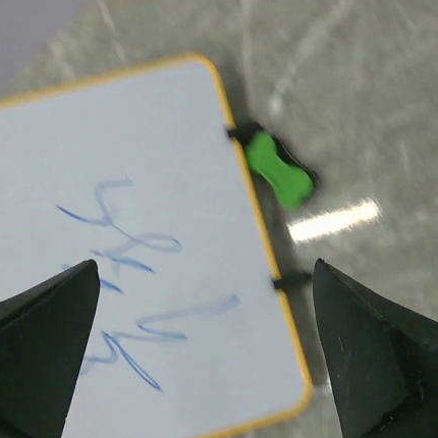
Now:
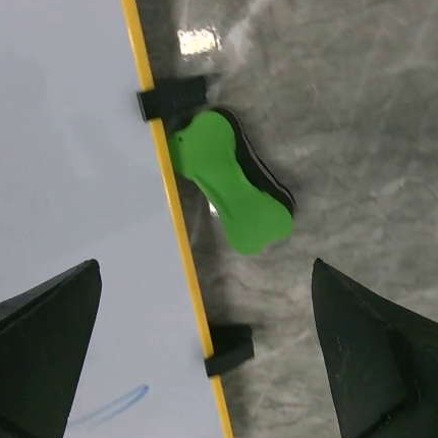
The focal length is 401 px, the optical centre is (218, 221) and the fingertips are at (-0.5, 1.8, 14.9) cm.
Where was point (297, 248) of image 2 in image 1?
[326, 205]
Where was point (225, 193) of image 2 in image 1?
[274, 173]
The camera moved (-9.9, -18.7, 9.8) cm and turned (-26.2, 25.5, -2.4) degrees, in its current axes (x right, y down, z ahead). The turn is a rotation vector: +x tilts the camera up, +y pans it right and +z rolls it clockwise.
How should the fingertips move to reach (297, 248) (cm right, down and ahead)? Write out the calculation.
Same point in image 1: (326, 205)
Lens distortion: small
With the camera's turn undone = (326, 205) rotated by (26.2, -25.5, 2.4) degrees = (148, 4)
Parallax in y = 4 - 248 = -244 px
Pixels from centre = 4 - 221 = -217 px
Depth = (focal length * move down - pixels from centre * move ahead) / parallax = (401 * (-18.7) - (-217) * 9.8) / (-244) = (-7498.7 - (-2126.6)) / (-244) = -5372.1 / (-244) = 22.0 cm
Right of the camera = (x - centre x) * depth / focal length = (297 - 218) * 22.0 / 401 = 4.3 cm
Down from the camera = (y - centre y) * depth / focal length = (248 - 221) * 22.0 / 401 = 1.5 cm
Offset = (right, down, depth) - fingertips = (4.3, 1.5, 22.0) - (-0.5, 1.8, 14.9) = (4.8, -0.3, 7.1) cm
Between the fingers? no
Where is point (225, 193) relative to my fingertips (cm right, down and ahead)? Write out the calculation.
Same point in image 1: (274, 173)
Lens distortion: small
With the camera's turn undone = (274, 173) rotated by (26.2, -25.5, 2.4) degrees = (88, -51)
Parallax in y = -51 - 193 = -244 px
Pixels from centre = -51 - 221 = -272 px
Depth = (focal length * move down - pixels from centre * move ahead) / parallax = (401 * (-18.7) - (-272) * 9.8) / (-244) = (-7498.7 - (-2665.6)) / (-244) = -4833.1 / (-244) = 19.8 cm
Right of the camera = (x - centre x) * depth / focal length = (225 - 218) * 19.8 / 401 = 0.3 cm
Down from the camera = (y - centre y) * depth / focal length = (193 - 221) * 19.8 / 401 = -1.4 cm
Offset = (right, down, depth) - fingertips = (0.3, -1.4, 19.8) - (-0.5, 1.8, 14.9) = (0.8, -3.2, 4.9) cm
Between the fingers? no
